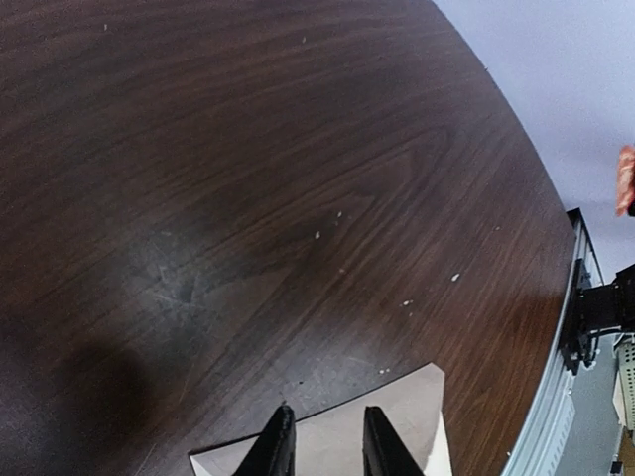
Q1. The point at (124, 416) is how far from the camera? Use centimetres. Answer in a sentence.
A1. The estimated depth of the point at (124, 416) from the camera is 11.4 centimetres.

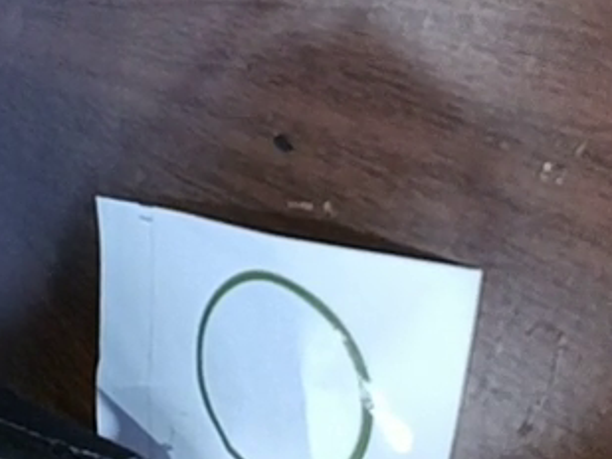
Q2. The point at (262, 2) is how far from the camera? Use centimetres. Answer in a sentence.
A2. The estimated depth of the point at (262, 2) from the camera is 9.1 centimetres.

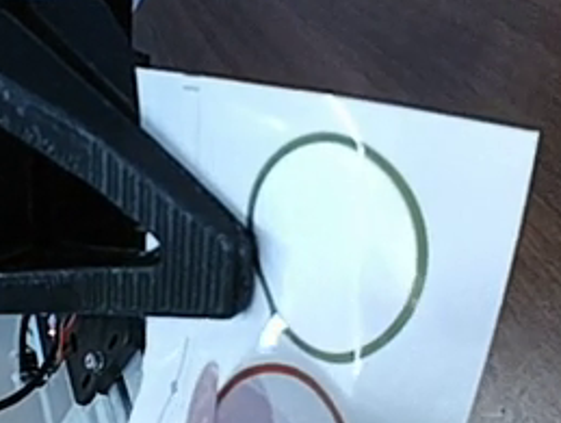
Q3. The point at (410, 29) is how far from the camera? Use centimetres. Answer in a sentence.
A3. The estimated depth of the point at (410, 29) from the camera is 30.7 centimetres.

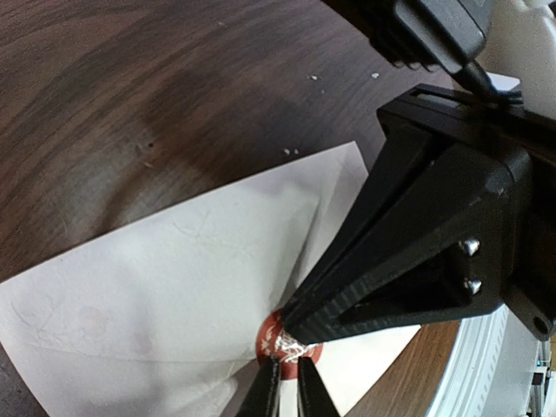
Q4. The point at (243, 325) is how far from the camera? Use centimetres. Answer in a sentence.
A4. The estimated depth of the point at (243, 325) from the camera is 9.3 centimetres.

